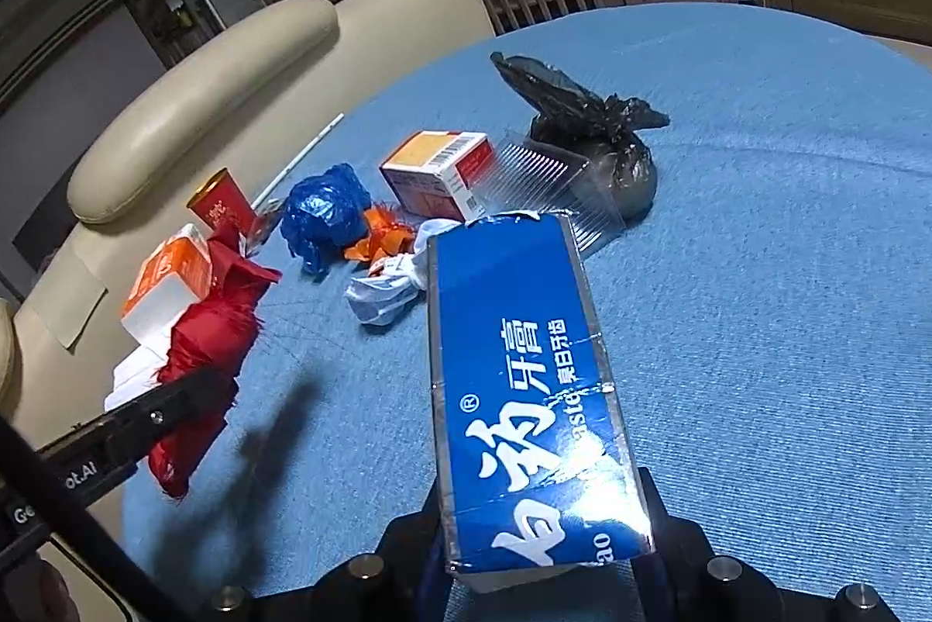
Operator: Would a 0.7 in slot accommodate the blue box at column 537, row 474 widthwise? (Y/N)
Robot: N
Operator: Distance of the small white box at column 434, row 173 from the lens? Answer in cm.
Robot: 28.2
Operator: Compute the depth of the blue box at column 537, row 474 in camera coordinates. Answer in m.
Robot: 0.093
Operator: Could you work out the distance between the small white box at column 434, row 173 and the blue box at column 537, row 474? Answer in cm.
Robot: 24.2
